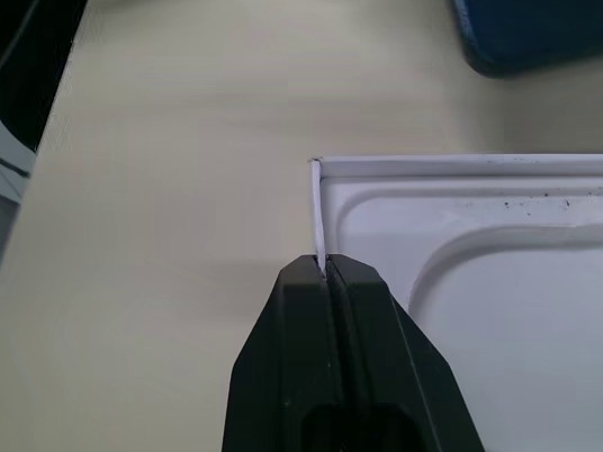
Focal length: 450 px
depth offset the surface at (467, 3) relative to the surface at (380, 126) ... 37 millimetres
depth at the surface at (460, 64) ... 186 millimetres
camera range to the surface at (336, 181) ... 123 millimetres
